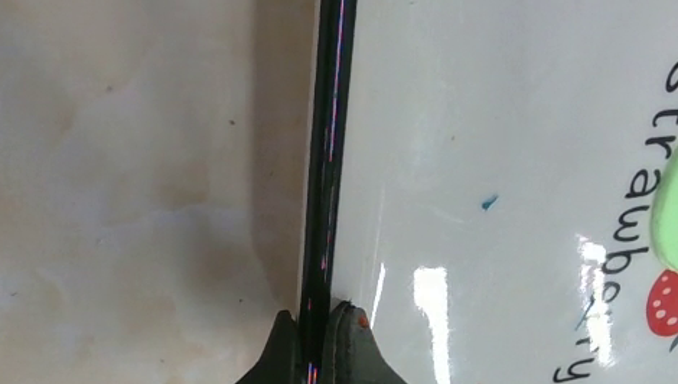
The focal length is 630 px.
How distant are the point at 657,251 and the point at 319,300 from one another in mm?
112

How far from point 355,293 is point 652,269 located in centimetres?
10.2

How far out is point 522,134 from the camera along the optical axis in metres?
0.155

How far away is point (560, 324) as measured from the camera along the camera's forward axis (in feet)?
0.638

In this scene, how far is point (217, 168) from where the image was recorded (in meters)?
0.131

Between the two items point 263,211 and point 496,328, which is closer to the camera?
point 263,211

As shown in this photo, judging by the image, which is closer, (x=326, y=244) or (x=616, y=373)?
(x=326, y=244)

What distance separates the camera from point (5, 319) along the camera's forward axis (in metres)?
0.128

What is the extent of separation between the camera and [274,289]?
15.0 cm

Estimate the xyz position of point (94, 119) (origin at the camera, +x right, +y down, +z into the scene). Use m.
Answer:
(-0.046, -0.014, 0.117)

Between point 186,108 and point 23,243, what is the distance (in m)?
0.043

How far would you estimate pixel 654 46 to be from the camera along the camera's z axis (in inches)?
6.14

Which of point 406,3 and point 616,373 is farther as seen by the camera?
point 616,373

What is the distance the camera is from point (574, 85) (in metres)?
0.153

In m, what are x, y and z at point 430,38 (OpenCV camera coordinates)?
(0.019, -0.032, 0.135)

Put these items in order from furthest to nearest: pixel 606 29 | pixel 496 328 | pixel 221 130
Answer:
pixel 496 328 → pixel 606 29 → pixel 221 130

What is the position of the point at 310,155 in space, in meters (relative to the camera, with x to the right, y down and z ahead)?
(-0.006, -0.008, 0.138)

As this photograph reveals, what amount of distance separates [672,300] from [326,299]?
0.427 feet

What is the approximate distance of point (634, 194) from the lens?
0.178m

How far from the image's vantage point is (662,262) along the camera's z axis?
195mm

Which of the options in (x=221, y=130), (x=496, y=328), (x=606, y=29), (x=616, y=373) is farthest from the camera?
(x=616, y=373)

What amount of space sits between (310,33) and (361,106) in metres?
0.020

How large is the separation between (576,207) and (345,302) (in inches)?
2.74
